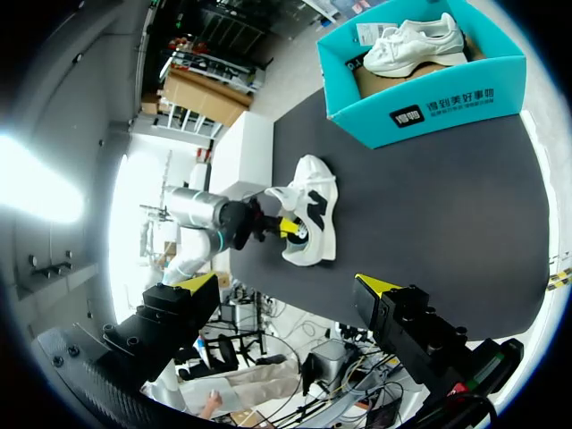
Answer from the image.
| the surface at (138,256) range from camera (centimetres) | 121 |
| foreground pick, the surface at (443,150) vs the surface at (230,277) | surface at (443,150) |
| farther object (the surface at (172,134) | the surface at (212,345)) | surface at (172,134) |
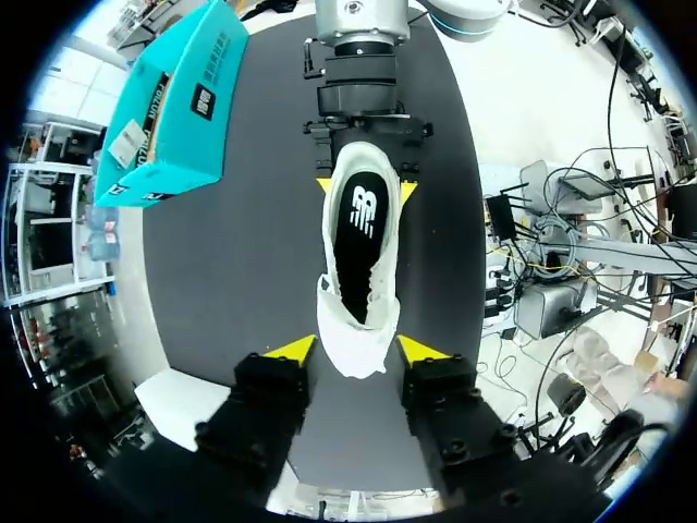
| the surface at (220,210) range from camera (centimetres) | 34 |
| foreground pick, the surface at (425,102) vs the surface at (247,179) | surface at (425,102) |
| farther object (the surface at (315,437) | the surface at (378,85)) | surface at (315,437) |
